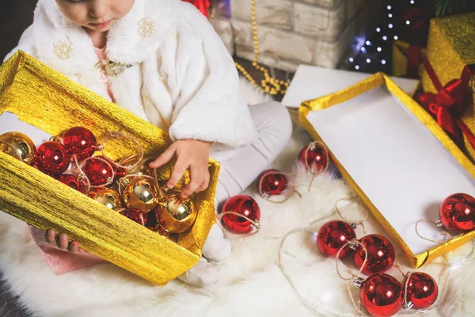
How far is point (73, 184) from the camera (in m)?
0.842
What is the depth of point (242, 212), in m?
1.036
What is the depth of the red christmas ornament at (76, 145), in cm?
86.5
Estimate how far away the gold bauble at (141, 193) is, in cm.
84.1
